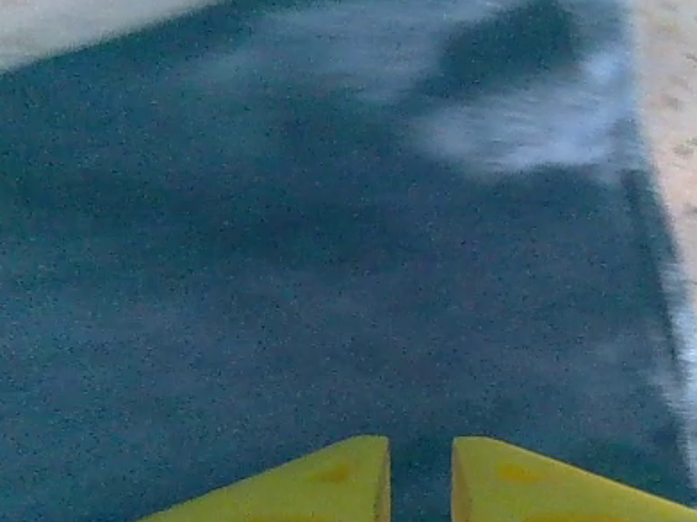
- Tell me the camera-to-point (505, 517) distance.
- about 6.9 cm
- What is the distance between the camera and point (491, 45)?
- about 11.5 cm
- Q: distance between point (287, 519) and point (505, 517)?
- about 2.2 cm
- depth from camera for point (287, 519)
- about 7.3 cm
